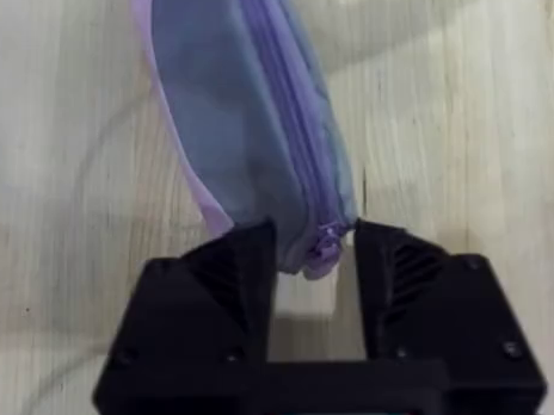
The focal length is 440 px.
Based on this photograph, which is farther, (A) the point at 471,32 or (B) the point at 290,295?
(A) the point at 471,32

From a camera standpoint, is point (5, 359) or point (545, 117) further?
point (545, 117)

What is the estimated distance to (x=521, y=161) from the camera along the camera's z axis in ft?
0.904

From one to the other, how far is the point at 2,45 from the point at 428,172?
26.3 centimetres

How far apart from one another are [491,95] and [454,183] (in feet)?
0.223

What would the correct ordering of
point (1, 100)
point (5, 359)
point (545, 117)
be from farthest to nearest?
point (545, 117)
point (1, 100)
point (5, 359)

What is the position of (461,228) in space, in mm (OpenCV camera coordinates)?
(116, 13, 266)

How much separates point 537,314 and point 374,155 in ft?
0.467

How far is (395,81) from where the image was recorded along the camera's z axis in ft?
0.913

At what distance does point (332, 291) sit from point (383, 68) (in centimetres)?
14.7

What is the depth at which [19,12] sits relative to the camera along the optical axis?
0.268m

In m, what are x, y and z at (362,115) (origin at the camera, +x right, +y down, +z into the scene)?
(0.054, -0.059, 0.273)

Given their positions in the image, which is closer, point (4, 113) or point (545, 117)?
point (4, 113)

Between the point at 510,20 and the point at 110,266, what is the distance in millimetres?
305

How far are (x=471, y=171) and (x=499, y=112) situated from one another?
47 millimetres

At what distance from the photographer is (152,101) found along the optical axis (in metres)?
0.265

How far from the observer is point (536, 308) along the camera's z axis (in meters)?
0.261

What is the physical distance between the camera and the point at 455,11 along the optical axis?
0.289m

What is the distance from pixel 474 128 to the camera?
10.90 inches

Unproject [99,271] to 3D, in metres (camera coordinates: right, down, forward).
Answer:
(-0.096, 0.035, 0.249)

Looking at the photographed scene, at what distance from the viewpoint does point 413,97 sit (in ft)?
0.910

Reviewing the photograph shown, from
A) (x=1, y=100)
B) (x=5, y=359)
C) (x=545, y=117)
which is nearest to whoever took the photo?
(x=5, y=359)

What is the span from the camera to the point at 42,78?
0.864ft
